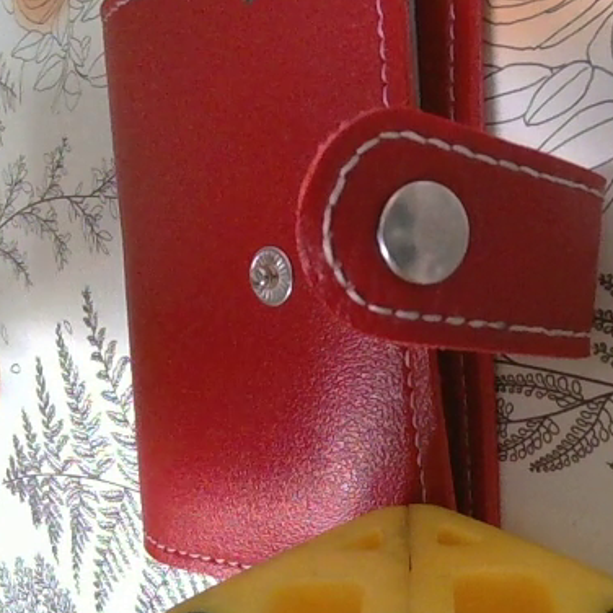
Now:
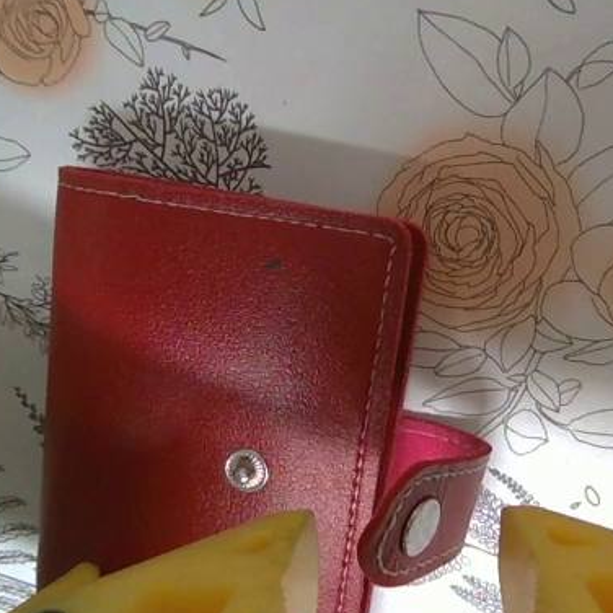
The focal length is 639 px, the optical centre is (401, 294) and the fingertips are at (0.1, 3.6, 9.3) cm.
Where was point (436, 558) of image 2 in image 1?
[508, 328]
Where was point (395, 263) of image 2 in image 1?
out of view
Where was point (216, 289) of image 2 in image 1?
[215, 60]
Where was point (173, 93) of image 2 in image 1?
out of view
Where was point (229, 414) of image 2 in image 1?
[243, 211]
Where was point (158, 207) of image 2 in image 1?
out of view
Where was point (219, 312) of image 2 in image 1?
[221, 86]
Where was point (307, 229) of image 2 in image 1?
out of view
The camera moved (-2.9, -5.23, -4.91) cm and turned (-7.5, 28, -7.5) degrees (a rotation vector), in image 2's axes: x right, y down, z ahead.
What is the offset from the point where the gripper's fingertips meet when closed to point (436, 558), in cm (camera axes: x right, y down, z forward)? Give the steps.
Match in image 1: (508, 328)
Lens distortion: small
Without the rotation = (508, 328) rotated by (7.5, -28, 7.5) degrees = (188, 235)
Disparity in y = 235 - 558 = -323 px
Pixels from centre = 235 - 294 = -59 px
Depth = (focal length · move down - pixels from centre · move ahead) / disparity = (639 · (-5.23) - (-59) · (-4.91)) / (-323) = (-3341.97 - 289.69) / (-323) = -3631.66 / (-323) = 11.2 cm
Right of the camera = (x - centre x) · depth / focal length = (436 - 401) · 11.2 / 639 = 0.6 cm
Down from the camera = (y - centre y) · depth / focal length = (558 - 294) · 11.2 / 639 = 4.6 cm
From the fingertips = (right, down, depth) - fingertips = (0.6, 4.6, 11.2) - (0.1, 3.6, 9.3) = (0.5, 1.0, 1.9) cm
Would closing now pinch that exact spot? maybe
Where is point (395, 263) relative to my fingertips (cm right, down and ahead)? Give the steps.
Match in image 1: out of view, so can't triangulate
Depth by eye ≈ 11.2 cm
Right of the camera = (x - centre x) · depth / focal length = (395 - 401) · 11.2 / 639 = -0.1 cm
Down from the camera = (y - centre y) · depth / focal length = (263 - 294) · 11.2 / 639 = -0.5 cm
From the fingertips = (right, down, depth) - fingertips = (-0.1, -0.5, 11.2) - (0.1, 3.6, 9.3) = (-0.2, -4.1, 1.9) cm
Would closing now pinch that exact spot? no
